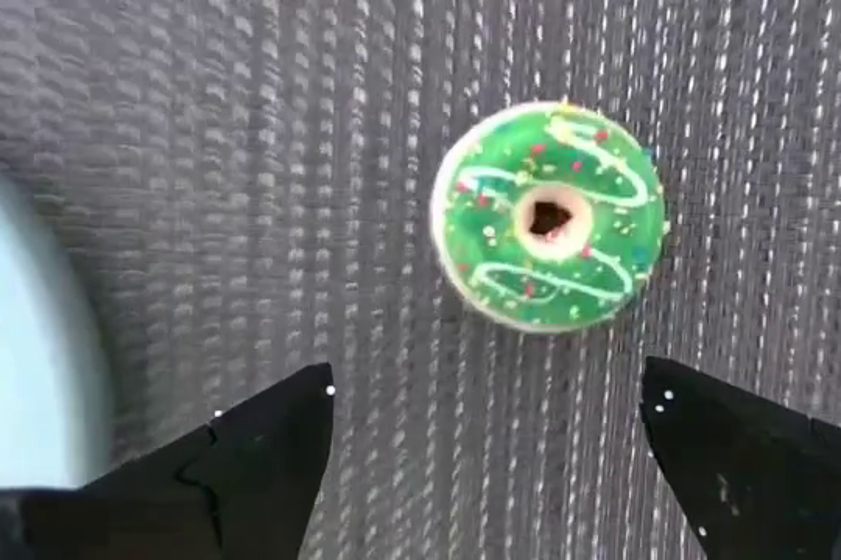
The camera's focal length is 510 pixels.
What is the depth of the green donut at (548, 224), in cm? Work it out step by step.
True size: about 5.6 cm
Edge pixels: (466, 134), (630, 298)
Size in pixels = sqrt((630 - 466)^2 + (298 - 134)^2) = 232 px
Depth = focal length * true size / size in pixels = 510 * 5.6 / 232 = 12.3 cm
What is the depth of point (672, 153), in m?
0.14
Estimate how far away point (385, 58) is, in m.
0.13
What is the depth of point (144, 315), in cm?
14.2
